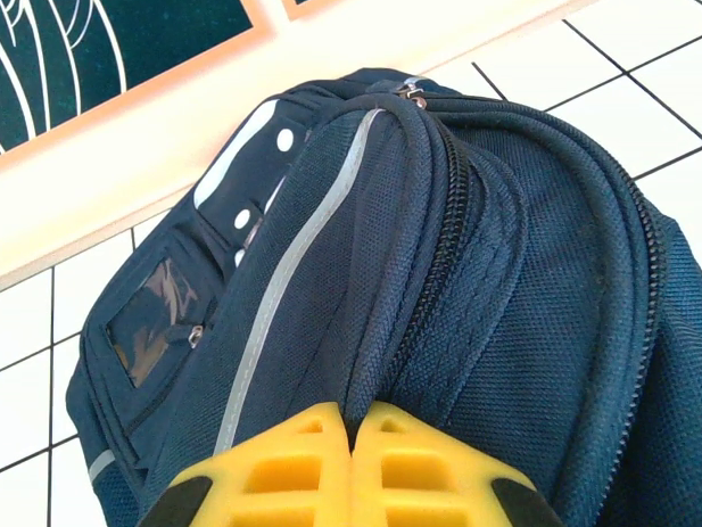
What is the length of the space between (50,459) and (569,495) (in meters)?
0.44

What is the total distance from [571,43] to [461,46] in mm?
105

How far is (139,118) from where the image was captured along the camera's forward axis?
0.42 metres

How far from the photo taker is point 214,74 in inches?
16.38

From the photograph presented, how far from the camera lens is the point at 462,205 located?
9.9 cm

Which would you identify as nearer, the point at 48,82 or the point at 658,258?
the point at 658,258

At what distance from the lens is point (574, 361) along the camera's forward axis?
9.1 centimetres

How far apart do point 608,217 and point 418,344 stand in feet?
0.16

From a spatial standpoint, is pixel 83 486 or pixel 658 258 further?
pixel 83 486

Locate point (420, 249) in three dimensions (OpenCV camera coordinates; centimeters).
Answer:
(1.5, -0.3, 9.4)

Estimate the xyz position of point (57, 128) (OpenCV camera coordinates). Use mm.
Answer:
(-271, -125, 408)

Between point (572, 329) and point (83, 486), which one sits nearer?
point (572, 329)

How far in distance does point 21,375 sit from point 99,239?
15.3cm

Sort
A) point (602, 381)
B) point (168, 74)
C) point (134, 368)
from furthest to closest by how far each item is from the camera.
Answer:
point (168, 74) → point (134, 368) → point (602, 381)

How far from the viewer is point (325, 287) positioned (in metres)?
0.12

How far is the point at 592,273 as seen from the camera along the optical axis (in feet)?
0.32

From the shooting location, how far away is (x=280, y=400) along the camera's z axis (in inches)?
4.48

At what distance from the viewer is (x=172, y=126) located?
0.44 metres

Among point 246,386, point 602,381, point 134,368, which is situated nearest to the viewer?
point 602,381

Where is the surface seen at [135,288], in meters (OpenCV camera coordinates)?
(-0.174, 0.020, 0.360)

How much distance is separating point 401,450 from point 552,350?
0.04m

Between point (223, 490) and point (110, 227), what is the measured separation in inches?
19.80

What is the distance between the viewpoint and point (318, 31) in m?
0.42
